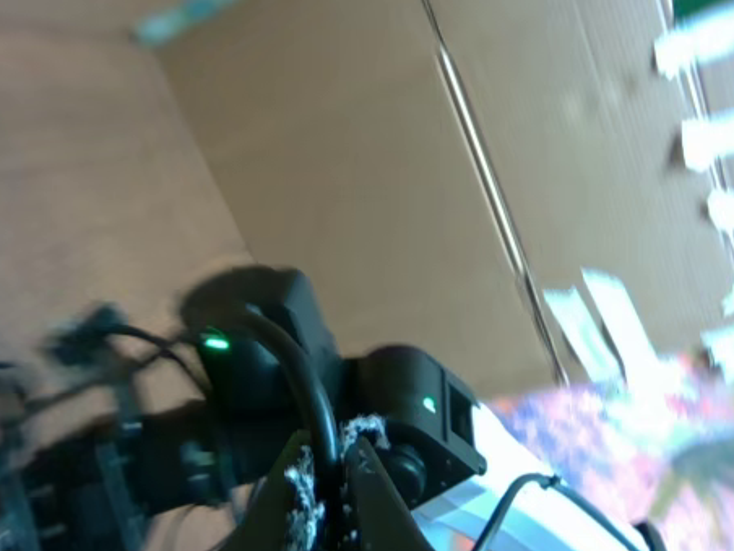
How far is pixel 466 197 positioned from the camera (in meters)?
0.883

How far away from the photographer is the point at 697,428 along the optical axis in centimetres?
96.0

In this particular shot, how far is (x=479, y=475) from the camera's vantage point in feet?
0.973

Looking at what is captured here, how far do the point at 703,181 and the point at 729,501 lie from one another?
0.611 meters

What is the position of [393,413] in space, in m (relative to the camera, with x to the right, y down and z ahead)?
(0.014, 0.073, 0.280)

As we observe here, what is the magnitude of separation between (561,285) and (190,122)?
2.289ft

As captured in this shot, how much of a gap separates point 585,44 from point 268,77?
0.492 m

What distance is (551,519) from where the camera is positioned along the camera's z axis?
32.6cm

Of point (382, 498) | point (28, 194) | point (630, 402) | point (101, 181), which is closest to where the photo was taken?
point (382, 498)

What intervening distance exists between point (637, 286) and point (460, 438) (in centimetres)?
70.7

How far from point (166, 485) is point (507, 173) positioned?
721mm

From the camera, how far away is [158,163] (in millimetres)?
781

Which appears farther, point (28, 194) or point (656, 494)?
point (656, 494)

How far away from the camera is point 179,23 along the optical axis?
2.830 ft

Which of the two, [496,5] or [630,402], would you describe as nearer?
[496,5]

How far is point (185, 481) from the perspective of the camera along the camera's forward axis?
0.289 meters

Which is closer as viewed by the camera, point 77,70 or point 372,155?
point 77,70

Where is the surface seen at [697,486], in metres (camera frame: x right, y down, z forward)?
(0.608, 0.390, 1.004)

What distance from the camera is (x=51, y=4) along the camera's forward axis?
61.4 cm

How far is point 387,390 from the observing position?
296 millimetres

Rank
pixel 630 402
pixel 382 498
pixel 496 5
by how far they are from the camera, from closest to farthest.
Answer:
1. pixel 382 498
2. pixel 496 5
3. pixel 630 402

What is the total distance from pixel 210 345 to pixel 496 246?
700 mm

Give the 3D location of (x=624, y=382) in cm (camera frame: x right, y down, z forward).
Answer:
(45.1, 18.8, 95.1)
